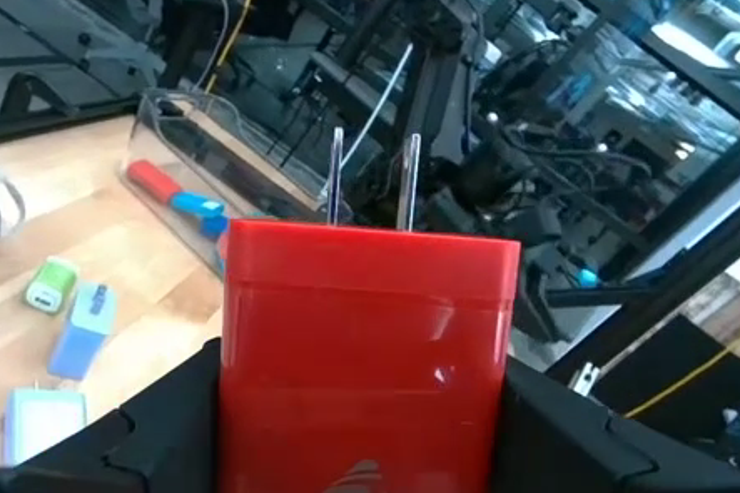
Question: If the blue plug-type block at (89, 325) were shoved sideways into the red block at (366, 310), which side of the blue plug-type block at (89, 325) would take the hit, right or left, as the camera sees it?
Answer: Right.

Question: If the blue plug-type block at (89, 325) and the red block at (366, 310) were lined up directly in front of the lens without changing how far each is from it, which would be at least partly hidden, the red block at (366, 310) or the blue plug-type block at (89, 325)?
Answer: The blue plug-type block.

Question: Between the claim that the red block at (366, 310) is further left than the blue plug-type block at (89, 325) and the claim that the blue plug-type block at (89, 325) is further left than the red block at (366, 310), which is mistaken, the first claim or the second claim?
Answer: The first claim.

Question: If the camera's view of one object were obstructed by the other after lining them up, which would be doing the obstructing, the red block at (366, 310) or the blue plug-type block at (89, 325)?
Answer: The red block.

